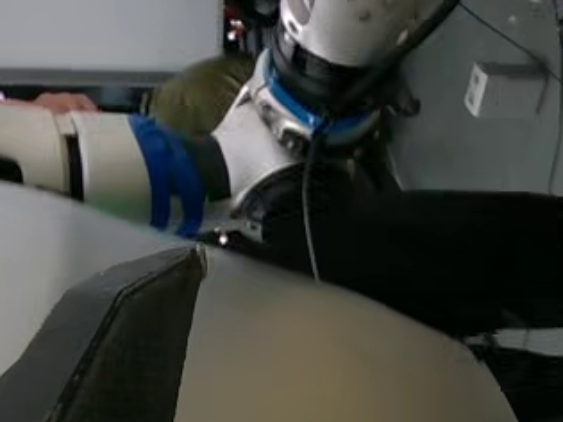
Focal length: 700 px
In three-dimensional space, how far apart are pixel <363, 54> and pixel <315, 167>?
A. 75 mm B. 138 mm
=> A
How much distance lies between pixel <127, 333> and pixel <288, 81>, point to point?
A. 264 mm B. 394 mm C. 587 mm D. 876 mm
=> A
how far between pixel <286, 11> and pixel <40, 181>
A. 134 mm B. 295 mm C. 648 mm
=> A
Guess how far pixel <288, 81> is from the lens.
A. 854 mm B. 332 mm C. 533 mm
=> B
Depth to pixel <127, 333>, please.
A. 358 mm B. 132 mm C. 217 mm D. 80 mm
=> D
Of pixel <286, 11> and pixel <315, 167>, which is a longer way from the camera?
A. pixel <286, 11> B. pixel <315, 167>
=> B
